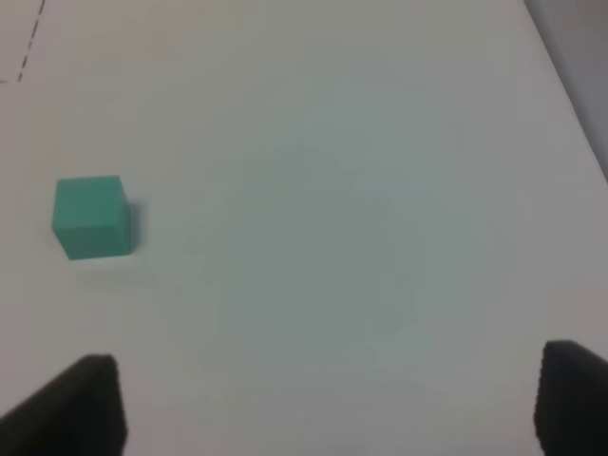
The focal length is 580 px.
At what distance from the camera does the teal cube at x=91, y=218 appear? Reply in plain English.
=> 382 mm from the camera.
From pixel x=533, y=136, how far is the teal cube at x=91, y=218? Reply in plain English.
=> That's roughly 360 mm.
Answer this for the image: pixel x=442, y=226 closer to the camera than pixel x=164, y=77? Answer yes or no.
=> yes
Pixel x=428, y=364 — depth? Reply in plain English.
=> Approximately 375 mm.
